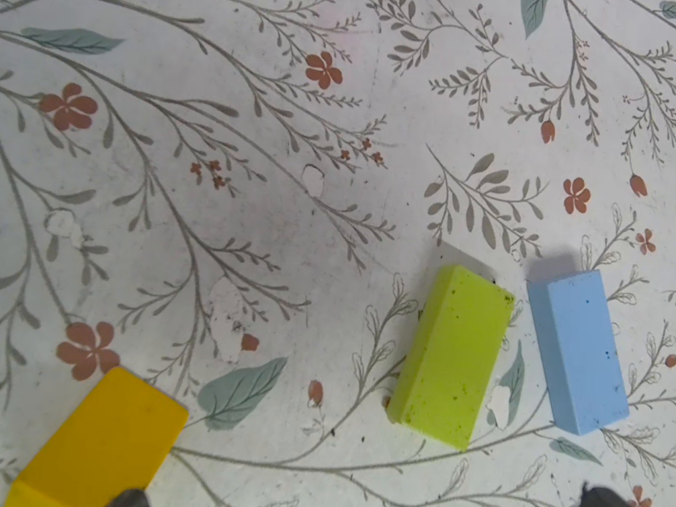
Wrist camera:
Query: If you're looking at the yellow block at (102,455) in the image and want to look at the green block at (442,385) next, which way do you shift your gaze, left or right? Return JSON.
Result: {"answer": "right"}
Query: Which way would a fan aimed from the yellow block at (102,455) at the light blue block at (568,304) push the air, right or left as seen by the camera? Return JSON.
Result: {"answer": "right"}
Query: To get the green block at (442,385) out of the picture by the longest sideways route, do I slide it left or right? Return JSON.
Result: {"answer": "left"}
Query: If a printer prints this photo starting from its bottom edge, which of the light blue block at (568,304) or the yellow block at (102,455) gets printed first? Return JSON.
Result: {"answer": "the yellow block"}
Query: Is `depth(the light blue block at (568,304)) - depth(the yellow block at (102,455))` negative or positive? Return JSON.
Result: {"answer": "positive"}
